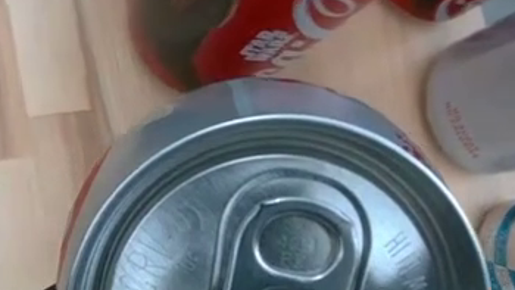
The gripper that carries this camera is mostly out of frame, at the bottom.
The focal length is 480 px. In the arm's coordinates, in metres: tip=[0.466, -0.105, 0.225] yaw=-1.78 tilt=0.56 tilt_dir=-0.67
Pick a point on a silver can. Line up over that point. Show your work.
Silver can: at (272, 277)
Spot straight below the gripper: (251, 282)
Offset right in the picture ~ -0.012 m, ignoring height (the point only appears right of the landing spot because of the viewpoint)
Offset up in the picture ~ 0.002 m
Picture right, in the arm's axes = (cos(yaw), sin(yaw)) = (cos(-1.78), sin(-1.78)) = (-0.208, -0.978)
Picture up, in the arm's axes = (-sin(yaw), cos(yaw)) = (0.978, -0.208)
Move = offset right * picture right + offset up * picture up = -0.012 * (-0.208, -0.978) + 0.002 * (0.978, -0.208) = (0.004, 0.011) m
New position = tip + move = (0.466, -0.105) + (0.004, 0.011) = (0.470, -0.094) m
Distance to move = sqrt(0.004**2 + 0.011**2) = 0.012 m
Already lined up (within 0.02 m)? 0.012 < 0.02, so yes
